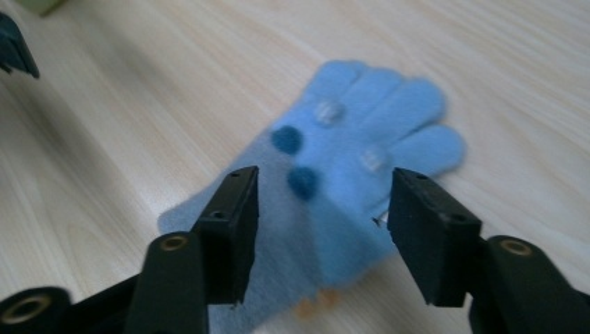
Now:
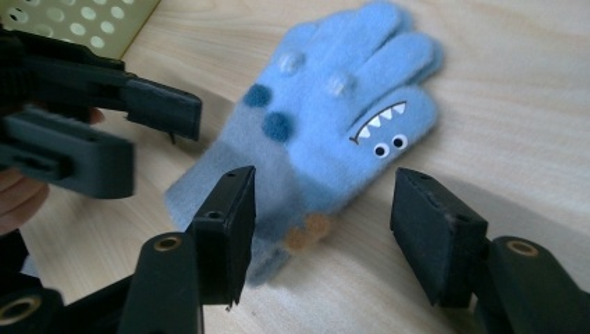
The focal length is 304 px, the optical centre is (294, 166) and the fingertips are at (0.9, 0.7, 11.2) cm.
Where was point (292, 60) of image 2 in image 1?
[333, 113]
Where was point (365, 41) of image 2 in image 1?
[405, 119]
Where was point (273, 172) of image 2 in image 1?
[290, 227]
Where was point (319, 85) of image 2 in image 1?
[354, 151]
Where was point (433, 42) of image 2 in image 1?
[461, 143]
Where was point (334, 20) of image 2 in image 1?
[378, 77]
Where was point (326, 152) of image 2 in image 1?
[349, 224]
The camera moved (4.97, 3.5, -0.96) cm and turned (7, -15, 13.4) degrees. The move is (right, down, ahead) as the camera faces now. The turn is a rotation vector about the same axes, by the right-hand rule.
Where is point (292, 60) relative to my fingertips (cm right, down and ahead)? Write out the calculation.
Match in image 1: (333, 113)
Lens distortion: small
Corrected for the turn = (333, 113) rotated by (-7, 15, -13.4) degrees = (407, 131)
Shift in x = 407 - 292 = 115 px
Pixels from centre = 407 - 294 = 113 px
Depth = (focal length * move right - pixels from centre * move ahead) / shift = (304 * 4.97 - 113 * (-0.96)) / 115 = (1510.88 - (-108.48)) / 115 = 1619.36 / 115 = 14.1 cm
Right of the camera = (x - centre x) * depth / focal length = (292 - 294) * 14.1 / 304 = -0.1 cm
Down from the camera = (y - centre y) * depth / focal length = (60 - 166) * 14.1 / 304 = -4.9 cm
Offset = (right, down, depth) - fingertips = (-0.1, -4.9, 14.1) - (0.9, 0.7, 11.2) = (-1.0, -5.6, 2.9) cm
Between the fingers? no
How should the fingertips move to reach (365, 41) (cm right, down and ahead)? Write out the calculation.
Match in image 1: (405, 119)
Lens distortion: small
Corrected for the turn = (405, 119) rotated by (-7, 15, -13.4) degrees = (491, 115)
Shift in x = 491 - 365 = 126 px
Pixels from centre = 491 - 294 = 197 px
Depth = (focal length * move right - pixels from centre * move ahead) / shift = (304 * 4.97 - 197 * (-0.96)) / 126 = (1510.88 - (-189.12)) / 126 = 1700 / 126 = 13.5 cm
Right of the camera = (x - centre x) * depth / focal length = (365 - 294) * 13.5 / 304 = 3.2 cm
Down from the camera = (y - centre y) * depth / focal length = (41 - 166) * 13.5 / 304 = -5.6 cm
Offset = (right, down, depth) - fingertips = (3.2, -5.6, 13.5) - (0.9, 0.7, 11.2) = (2.3, -6.3, 2.3) cm
Between the fingers? no
